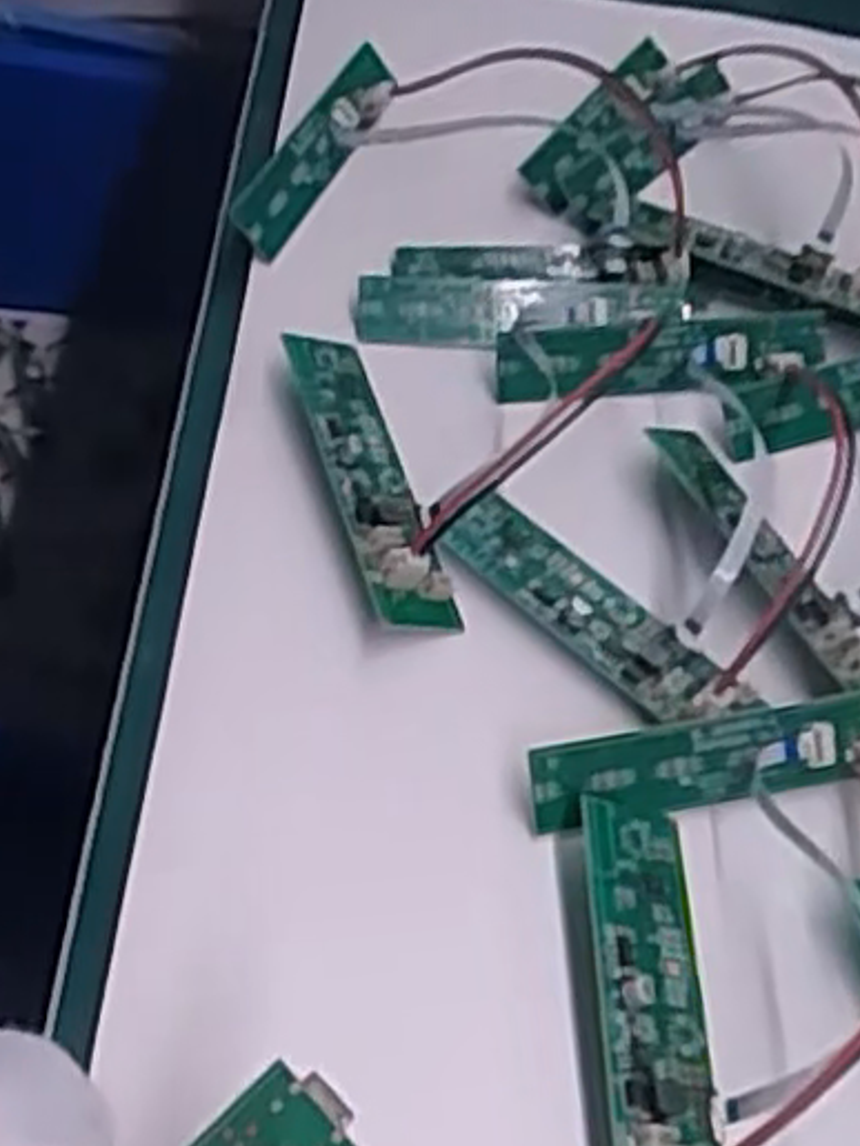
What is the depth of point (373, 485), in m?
0.316
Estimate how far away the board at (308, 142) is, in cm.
38.5
